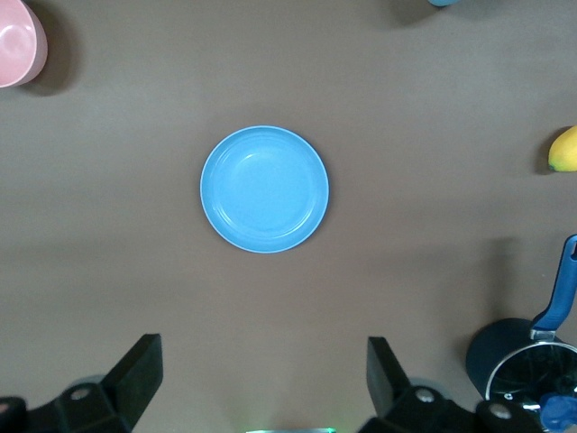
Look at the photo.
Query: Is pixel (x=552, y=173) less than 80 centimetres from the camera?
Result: yep
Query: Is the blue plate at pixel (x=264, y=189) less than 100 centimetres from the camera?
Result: yep
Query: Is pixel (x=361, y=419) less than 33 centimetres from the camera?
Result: nope
